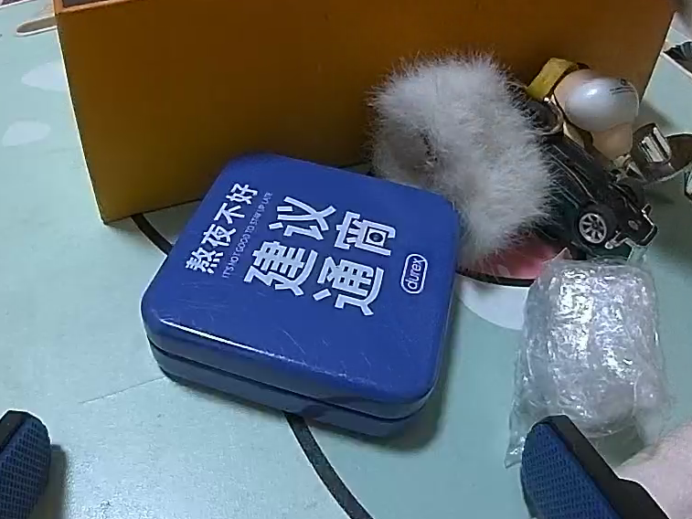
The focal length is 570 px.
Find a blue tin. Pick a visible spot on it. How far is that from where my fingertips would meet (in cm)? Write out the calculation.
Where the fingertips would meet: at (283, 406), depth ≈ 13.1 cm
Blue tin: at (304, 292), depth ≈ 12.2 cm
Ahead = object depth - fingertip depth = 12.2 - 13.1 = -0.9 cm
Right of the fingertips ≈ 0.5 cm
Down from the fingertips ≈ -2.8 cm
Straight-line distance = √(ahead² + right² + down²) = √((-0.9)² + 0.5² + (-2.8)²) = 3.0 cm
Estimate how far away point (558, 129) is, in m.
0.160
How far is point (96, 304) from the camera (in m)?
0.144
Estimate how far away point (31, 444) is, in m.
0.102
